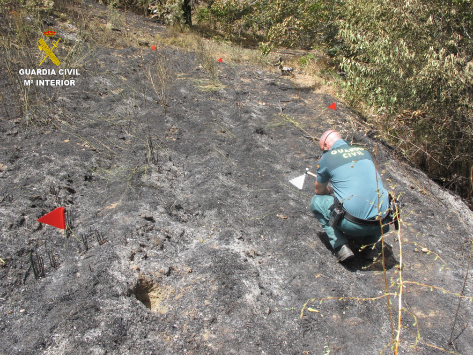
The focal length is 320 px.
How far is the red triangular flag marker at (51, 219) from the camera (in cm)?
265.0
